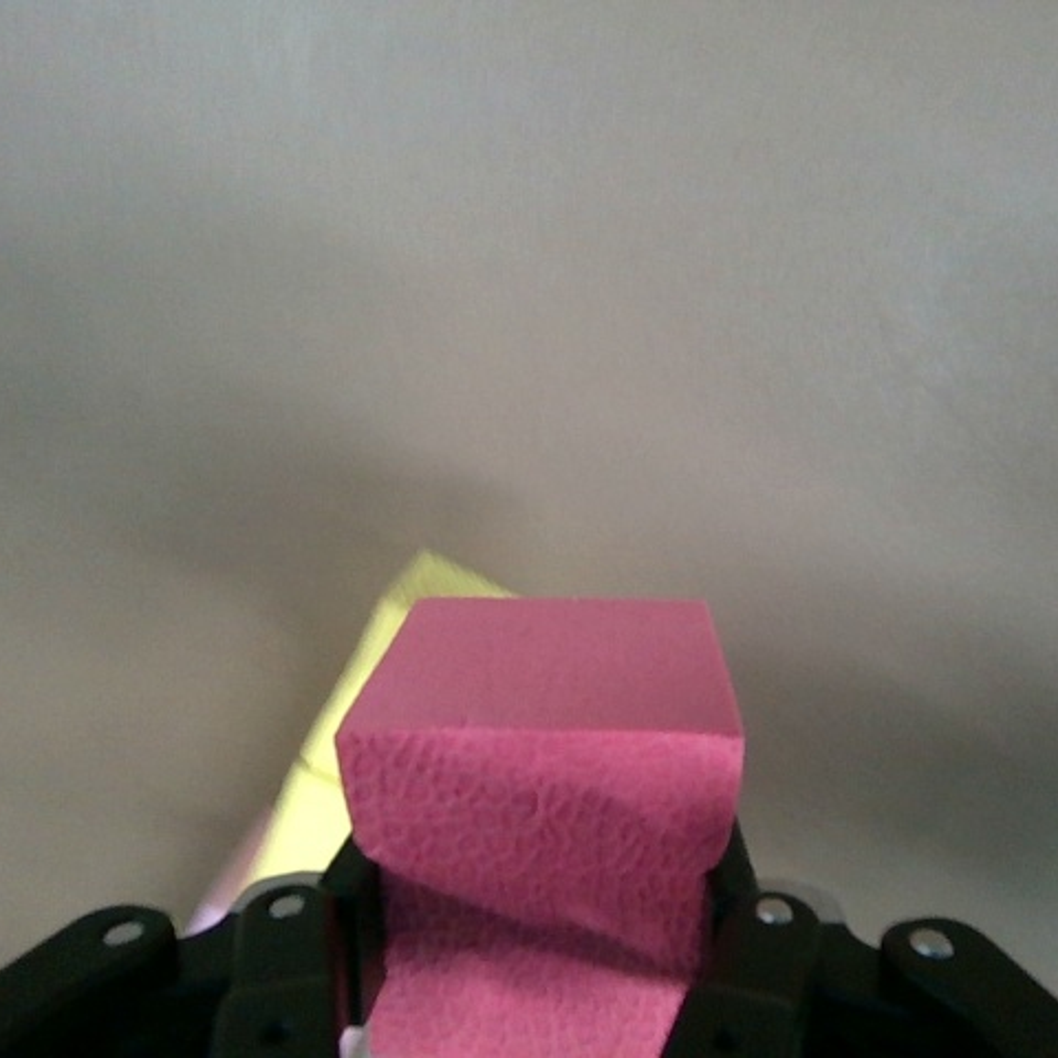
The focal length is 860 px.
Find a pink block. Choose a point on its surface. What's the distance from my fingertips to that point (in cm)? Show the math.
Where the fingertips would meet: pixel (552, 861), depth ≈ 16.4 cm
Pink block: pixel (538, 748), depth ≈ 12.1 cm
Forward = object depth - fingertip depth = 12.1 - 16.4 = -4.3 cm
Right of the fingertips ≈ 0.1 cm
Down from the fingertips ≈ -3.2 cm
Distance = √(forward² + right² + down²) = √((-4.3)² + 0.1² + (-3.2)²) = 5.4 cm
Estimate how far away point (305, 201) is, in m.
0.282
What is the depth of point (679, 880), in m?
0.128
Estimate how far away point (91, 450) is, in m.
0.305
